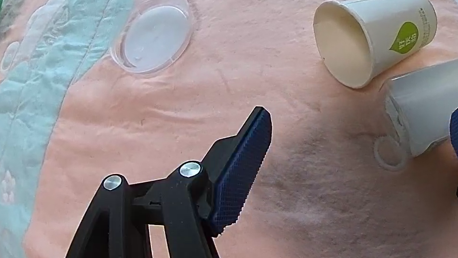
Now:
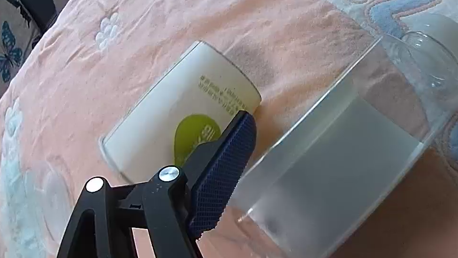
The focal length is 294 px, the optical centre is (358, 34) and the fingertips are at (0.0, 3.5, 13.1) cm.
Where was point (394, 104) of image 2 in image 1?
out of view
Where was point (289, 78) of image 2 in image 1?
[437, 44]
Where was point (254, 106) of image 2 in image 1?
[427, 43]
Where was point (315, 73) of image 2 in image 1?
[453, 49]
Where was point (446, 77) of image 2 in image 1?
out of view
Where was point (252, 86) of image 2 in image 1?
[434, 31]
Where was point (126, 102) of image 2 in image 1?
out of view
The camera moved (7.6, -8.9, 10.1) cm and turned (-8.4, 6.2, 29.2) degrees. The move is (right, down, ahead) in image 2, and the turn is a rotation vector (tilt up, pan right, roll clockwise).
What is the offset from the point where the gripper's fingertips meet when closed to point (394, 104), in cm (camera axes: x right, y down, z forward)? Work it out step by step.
Match in image 1: out of view, so can't triangulate
Depth by eye ≈ 16.7 cm
Right of the camera = (x - centre x) * depth / focal length = (394 - 358) * 16.7 / 294 = 2.0 cm
Down from the camera = (y - centre y) * depth / focal length = (104 - 34) * 16.7 / 294 = 4.0 cm
Offset = (right, down, depth) - fingertips = (2.0, 4.0, 16.7) - (0.0, 3.5, 13.1) = (2.0, 0.5, 3.6) cm
Between the fingers? no
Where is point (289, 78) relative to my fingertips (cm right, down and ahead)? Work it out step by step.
Match in image 1: (437, 44)
Lens distortion: small
With the camera's turn undone = (437, 44) rotated by (8.4, -6.2, -29.2) degrees = (390, -29)
Shift in y = -29 - 78 = -107 px
Pixels from centre = -29 - 34 = -63 px
Depth = (focal length * move down - pixels from centre * move ahead) / shift = (294 * (-8.9) - (-63) * 10.1) / (-107) = (-2616.6 - (-636.3)) / (-107) = -1980.3 / (-107) = 18.5 cm
Right of the camera = (x - centre x) * depth / focal length = (289 - 358) * 18.5 / 294 = -4.3 cm
Down from the camera = (y - centre y) * depth / focal length = (78 - 34) * 18.5 / 294 = 2.8 cm
Offset = (right, down, depth) - fingertips = (-4.3, 2.8, 18.5) - (0.0, 3.5, 13.1) = (-4.3, -0.7, 5.4) cm
Between the fingers? no
